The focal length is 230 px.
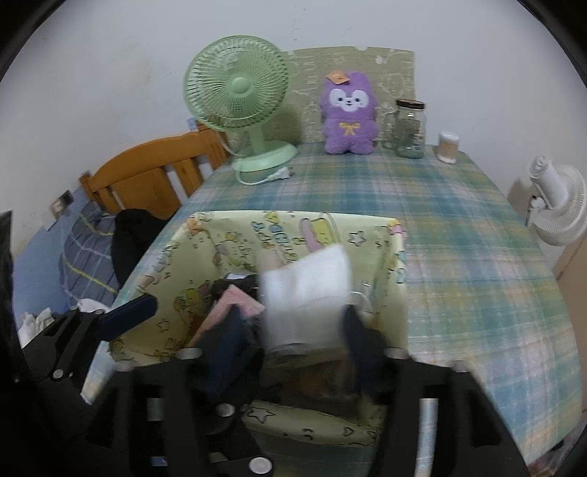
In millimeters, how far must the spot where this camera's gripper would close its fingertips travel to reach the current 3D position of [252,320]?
65

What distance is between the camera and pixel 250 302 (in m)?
0.186

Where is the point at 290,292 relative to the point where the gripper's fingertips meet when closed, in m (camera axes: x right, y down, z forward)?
(-0.002, -0.008, 0.029)

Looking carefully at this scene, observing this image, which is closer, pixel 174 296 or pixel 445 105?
pixel 174 296

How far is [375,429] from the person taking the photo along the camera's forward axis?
0.072 m

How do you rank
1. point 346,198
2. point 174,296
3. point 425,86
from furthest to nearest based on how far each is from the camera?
point 425,86 → point 346,198 → point 174,296

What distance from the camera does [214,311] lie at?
18.4 centimetres

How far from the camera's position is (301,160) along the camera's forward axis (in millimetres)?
504

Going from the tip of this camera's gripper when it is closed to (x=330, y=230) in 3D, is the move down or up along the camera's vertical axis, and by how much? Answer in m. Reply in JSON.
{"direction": "up", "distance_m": 0.055}

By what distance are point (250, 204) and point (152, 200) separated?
0.679m

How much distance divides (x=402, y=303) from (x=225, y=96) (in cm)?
43.6

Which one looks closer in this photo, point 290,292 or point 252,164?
point 290,292

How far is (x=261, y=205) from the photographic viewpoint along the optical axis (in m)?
0.385

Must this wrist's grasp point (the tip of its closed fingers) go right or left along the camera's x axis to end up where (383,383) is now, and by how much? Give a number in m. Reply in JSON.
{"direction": "right", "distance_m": 0.031}

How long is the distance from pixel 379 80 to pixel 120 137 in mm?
930

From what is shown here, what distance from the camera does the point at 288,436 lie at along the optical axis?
0.247 feet

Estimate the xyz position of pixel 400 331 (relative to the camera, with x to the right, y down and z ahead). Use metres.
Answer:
(0.056, 0.041, 0.102)

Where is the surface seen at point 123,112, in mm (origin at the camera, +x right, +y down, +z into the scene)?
(-633, -527, 547)

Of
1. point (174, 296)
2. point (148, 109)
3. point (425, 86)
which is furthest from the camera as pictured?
point (148, 109)

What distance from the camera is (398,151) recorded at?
1.501ft

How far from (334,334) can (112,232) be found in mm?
1011

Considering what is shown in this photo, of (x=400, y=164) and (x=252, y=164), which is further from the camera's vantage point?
(x=252, y=164)

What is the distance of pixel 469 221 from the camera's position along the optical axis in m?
0.276

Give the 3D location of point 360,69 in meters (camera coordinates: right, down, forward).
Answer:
(0.173, -0.460, 0.410)

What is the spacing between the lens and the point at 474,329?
0.553 ft

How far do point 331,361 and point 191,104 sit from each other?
18.65 inches

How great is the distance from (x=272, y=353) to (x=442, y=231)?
284mm
